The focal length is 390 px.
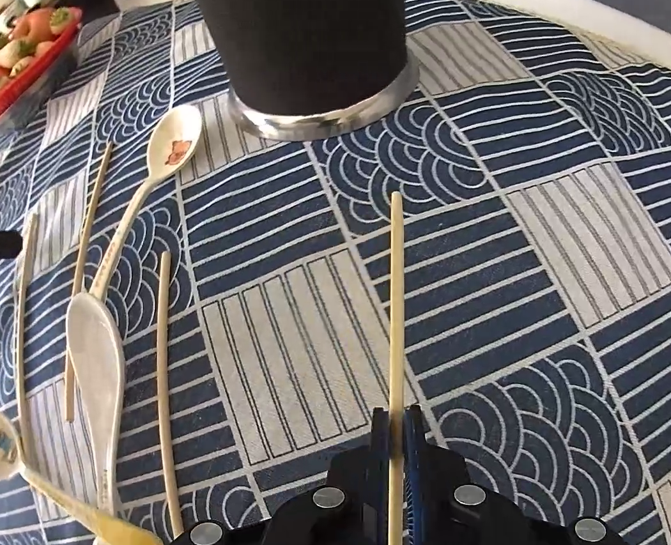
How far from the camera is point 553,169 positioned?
174mm

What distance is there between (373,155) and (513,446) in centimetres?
14.8

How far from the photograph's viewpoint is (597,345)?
13.5 centimetres

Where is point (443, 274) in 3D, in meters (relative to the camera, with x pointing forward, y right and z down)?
(0.159, 0.044, 0.000)

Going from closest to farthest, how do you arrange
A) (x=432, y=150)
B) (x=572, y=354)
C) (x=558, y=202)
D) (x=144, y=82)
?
(x=572, y=354) < (x=558, y=202) < (x=432, y=150) < (x=144, y=82)

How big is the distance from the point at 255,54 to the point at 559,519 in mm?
240

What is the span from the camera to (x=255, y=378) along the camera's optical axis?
154 mm

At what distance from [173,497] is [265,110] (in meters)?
0.195

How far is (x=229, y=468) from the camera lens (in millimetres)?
141

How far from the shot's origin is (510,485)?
0.389 feet

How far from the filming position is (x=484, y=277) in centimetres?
15.5

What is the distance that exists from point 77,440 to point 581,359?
0.241 metres

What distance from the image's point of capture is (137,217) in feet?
0.676

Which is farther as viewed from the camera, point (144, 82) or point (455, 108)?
point (144, 82)

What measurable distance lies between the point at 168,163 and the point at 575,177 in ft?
0.736

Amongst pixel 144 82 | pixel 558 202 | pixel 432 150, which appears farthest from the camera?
pixel 144 82

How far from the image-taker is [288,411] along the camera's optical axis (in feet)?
0.481

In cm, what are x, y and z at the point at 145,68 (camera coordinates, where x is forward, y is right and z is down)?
(28.8, -17.3, -18.5)

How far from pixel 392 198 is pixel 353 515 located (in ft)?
0.417

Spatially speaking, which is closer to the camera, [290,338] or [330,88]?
[290,338]

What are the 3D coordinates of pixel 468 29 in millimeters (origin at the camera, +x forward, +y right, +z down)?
(234, 88, -181)

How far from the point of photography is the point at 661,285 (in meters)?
0.138

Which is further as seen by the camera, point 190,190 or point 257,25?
point 190,190
